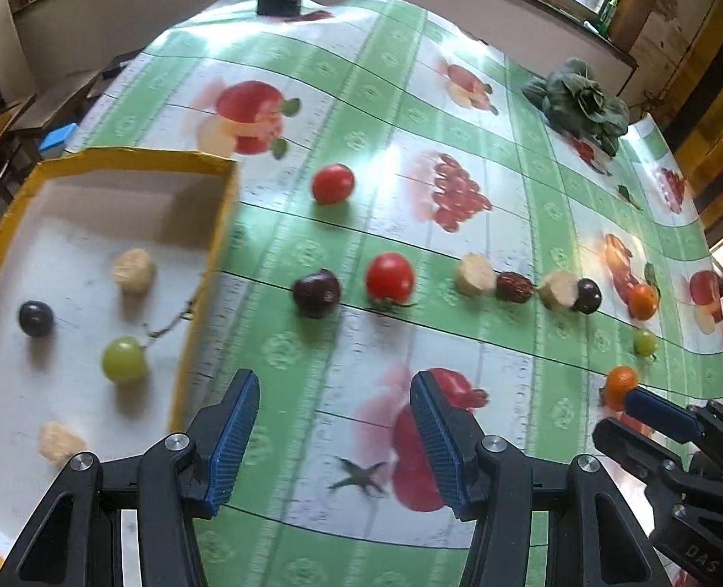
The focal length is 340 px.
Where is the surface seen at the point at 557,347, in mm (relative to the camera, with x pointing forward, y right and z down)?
(228, 151, 41)

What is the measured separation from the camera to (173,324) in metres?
0.179

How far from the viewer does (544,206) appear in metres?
0.295

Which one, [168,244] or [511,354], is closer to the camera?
[168,244]

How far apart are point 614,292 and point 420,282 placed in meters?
0.218

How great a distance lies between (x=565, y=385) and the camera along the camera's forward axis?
0.216 m

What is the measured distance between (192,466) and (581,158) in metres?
0.511

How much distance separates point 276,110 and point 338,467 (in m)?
0.273

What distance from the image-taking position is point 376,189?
0.852 feet

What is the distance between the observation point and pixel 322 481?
0.536 ft

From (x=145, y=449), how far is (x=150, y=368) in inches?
1.87

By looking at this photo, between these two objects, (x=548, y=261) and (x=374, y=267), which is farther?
(x=548, y=261)

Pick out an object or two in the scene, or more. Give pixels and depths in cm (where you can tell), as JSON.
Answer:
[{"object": "green fruit-print cloth", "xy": [448, 76], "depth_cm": 34.9}, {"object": "leafy vegetable", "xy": [580, 101], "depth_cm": 34.9}, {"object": "red date", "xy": [514, 286], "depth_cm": 22.3}, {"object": "green grape", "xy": [123, 360], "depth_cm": 14.5}, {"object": "dark plum", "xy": [317, 294], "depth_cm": 19.1}, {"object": "yellow-rimmed white box", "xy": [206, 247]}]

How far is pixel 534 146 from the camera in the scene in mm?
345

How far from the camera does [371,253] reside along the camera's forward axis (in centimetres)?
23.3

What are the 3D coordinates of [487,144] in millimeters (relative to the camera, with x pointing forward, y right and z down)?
(321, 137, -158)

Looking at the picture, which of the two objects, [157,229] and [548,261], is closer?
[157,229]

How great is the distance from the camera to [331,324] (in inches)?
8.07
